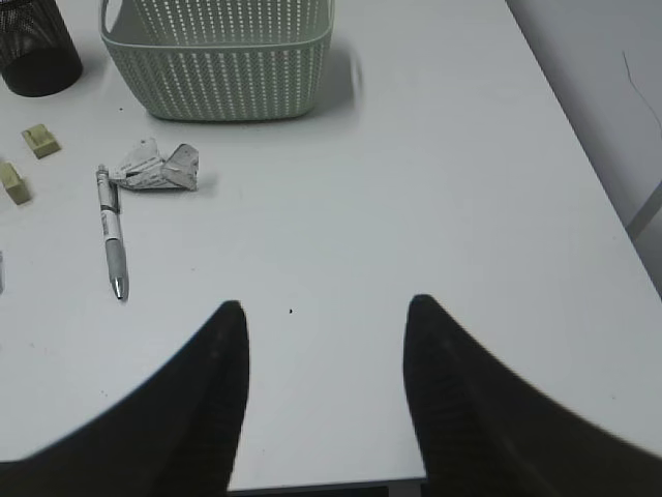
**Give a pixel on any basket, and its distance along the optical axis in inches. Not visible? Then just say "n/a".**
x=217, y=57, 17.0 inches

